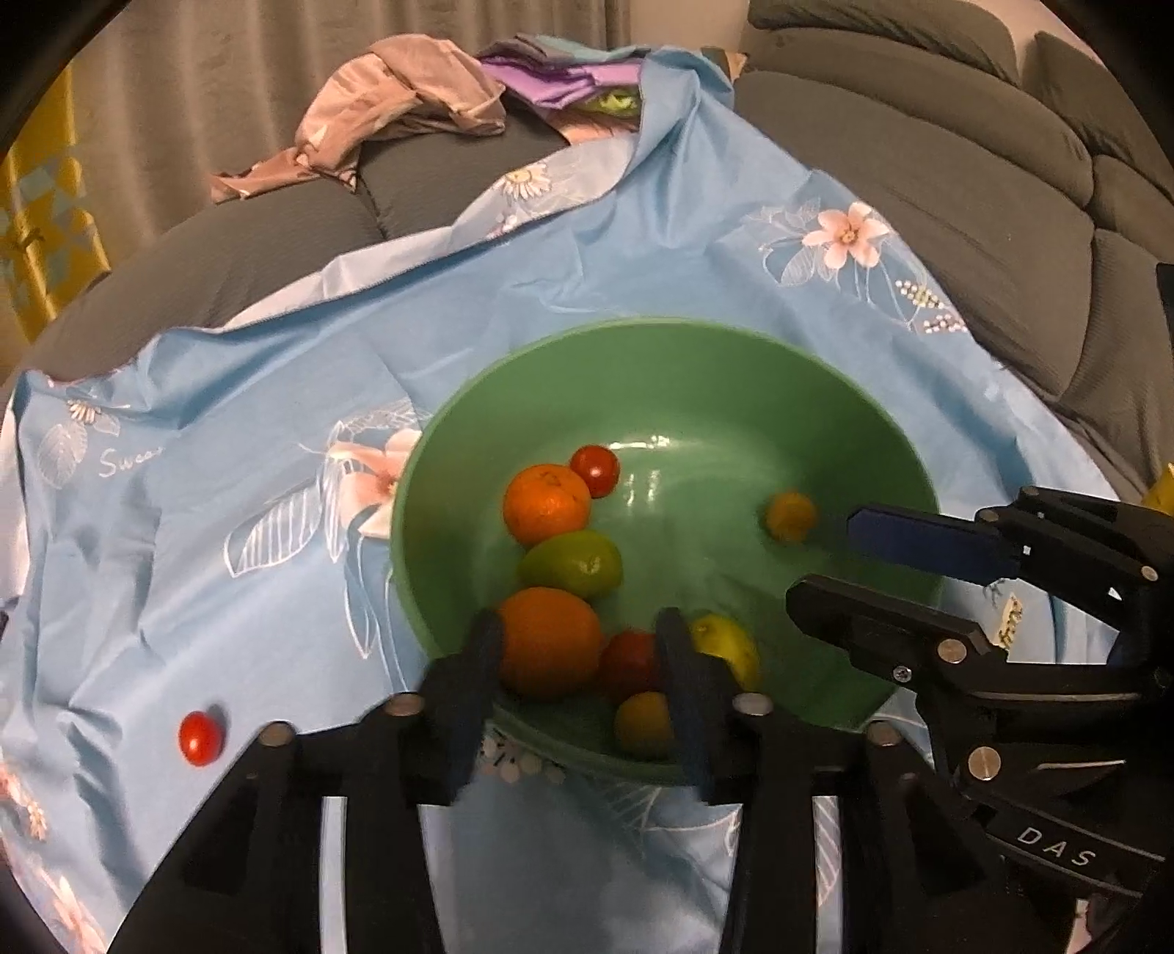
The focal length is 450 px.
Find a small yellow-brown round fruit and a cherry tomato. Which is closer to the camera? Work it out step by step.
Small yellow-brown round fruit: pixel (792, 514), depth ≈ 20.4 cm
Cherry tomato: pixel (593, 461), depth ≈ 23.1 cm
Depths: 20.4 < 23.1
Closer to the camera: small yellow-brown round fruit
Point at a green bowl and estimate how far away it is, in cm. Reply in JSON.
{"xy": [715, 419], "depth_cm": 23.8}
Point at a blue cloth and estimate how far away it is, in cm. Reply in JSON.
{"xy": [205, 475], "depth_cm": 27.3}
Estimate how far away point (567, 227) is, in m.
0.408
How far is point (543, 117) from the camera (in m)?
0.417
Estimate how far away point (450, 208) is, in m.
0.418
